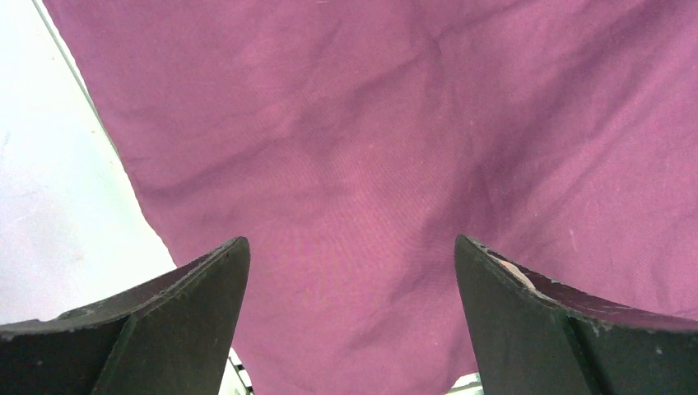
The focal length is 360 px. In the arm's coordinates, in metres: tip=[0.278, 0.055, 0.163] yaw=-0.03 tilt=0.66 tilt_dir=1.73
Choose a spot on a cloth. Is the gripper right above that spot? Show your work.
Cloth: pixel (347, 131)
Going straight down, the gripper lands at: (378, 177)
Offset right in the picture ≈ -0.025 m
Offset up in the picture ≈ 0.038 m
Picture right, in the arm's axes = (cos(yaw), sin(yaw)) = (cos(-0.03), sin(-0.03)) = (1.000, -0.030)
Picture up, in the arm's axes = (-sin(yaw), cos(yaw)) = (0.030, 1.000)
Move = offset right * picture right + offset up * picture up = -0.025 * (1.000, -0.030) + 0.038 * (0.030, 1.000) = (-0.024, 0.039) m
Target = tip + move = (0.278, 0.055) + (-0.024, 0.039) = (0.254, 0.094) m
Distance to move = sqrt((-0.024)^2 + 0.039^2) = 0.046 m
Lined up (within 0.02 m)? 0.046 >= 0.02, so no
